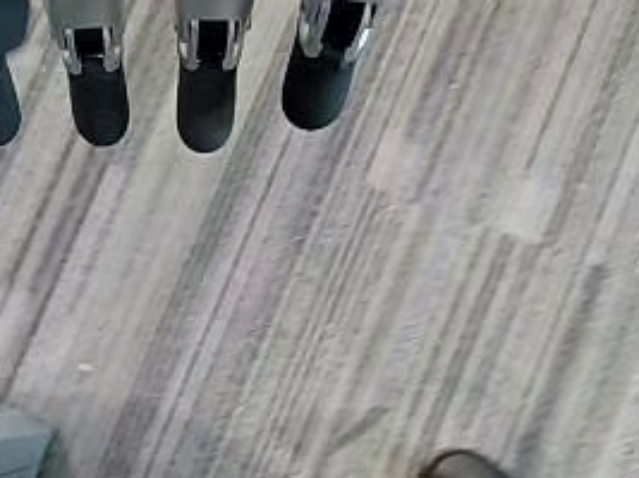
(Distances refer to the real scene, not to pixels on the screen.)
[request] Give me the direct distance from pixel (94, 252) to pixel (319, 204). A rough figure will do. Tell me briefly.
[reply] Best guess: 20 cm.
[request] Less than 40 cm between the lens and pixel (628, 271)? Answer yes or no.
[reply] No
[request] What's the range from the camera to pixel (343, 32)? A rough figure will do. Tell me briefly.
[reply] Maybe 17 cm.
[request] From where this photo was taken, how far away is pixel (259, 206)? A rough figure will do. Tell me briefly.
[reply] Somewhere near 67 cm.
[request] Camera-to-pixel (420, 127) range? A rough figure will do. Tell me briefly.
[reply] Depth: 69 cm.
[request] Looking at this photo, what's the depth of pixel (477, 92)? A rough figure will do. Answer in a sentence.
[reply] It's 70 cm away.
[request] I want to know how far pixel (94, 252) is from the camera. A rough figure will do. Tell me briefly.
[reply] Roughly 65 cm from the viewpoint.
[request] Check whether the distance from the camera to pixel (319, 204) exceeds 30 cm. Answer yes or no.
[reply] Yes
